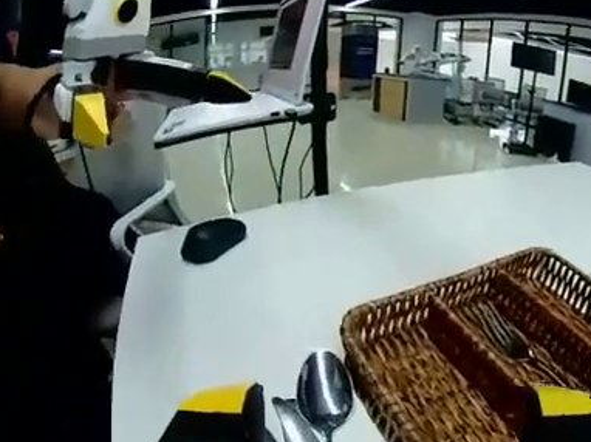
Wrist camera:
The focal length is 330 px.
In terms of distance from the camera, by what margin does the spot at pixel 399,85 exceed the spot at pixel 525,343, in m?
About 4.21 meters.
In terms of distance from the camera, by what margin does the spot at pixel 494,129 exceed the spot at pixel 184,333, in m?
About 3.85 meters.
In terms of distance from the camera, by what margin does the spot at pixel 211,198 exceed the spot at pixel 164,407, in m?
About 2.29 meters.
How far off is the spot at pixel 511,81 from whoever took this picture, in m?
About 4.25 meters.
